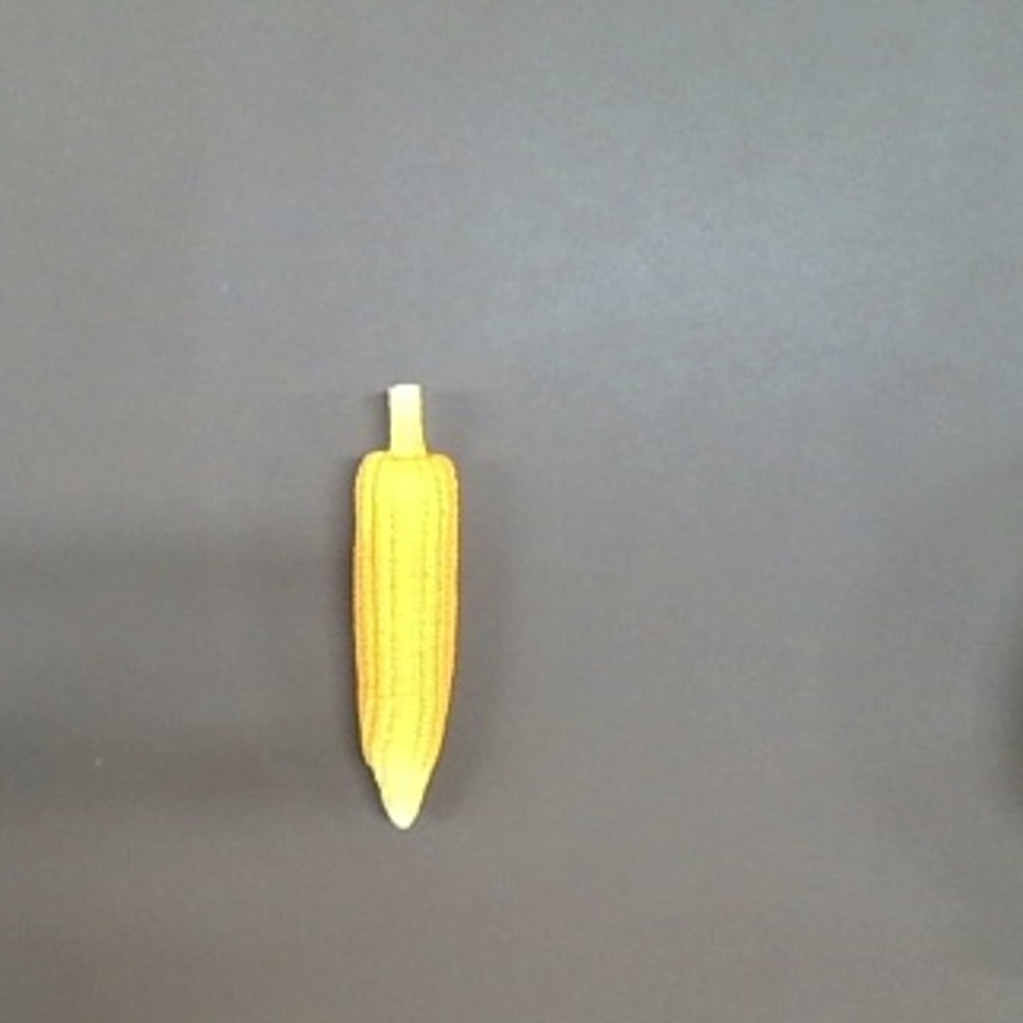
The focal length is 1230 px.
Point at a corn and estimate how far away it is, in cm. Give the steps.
Pixel: (405, 490)
Endpoints: (405, 386), (405, 827)
Size in pixels = 827 − 386 = 441 px
Real size ≈ 21.0 cm
Depth = focal length × real size / size in pixels = 1230 × 21.0 / 441 = 58.6 cm
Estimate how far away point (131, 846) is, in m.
0.641
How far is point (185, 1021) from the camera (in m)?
0.663
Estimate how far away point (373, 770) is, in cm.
62.4
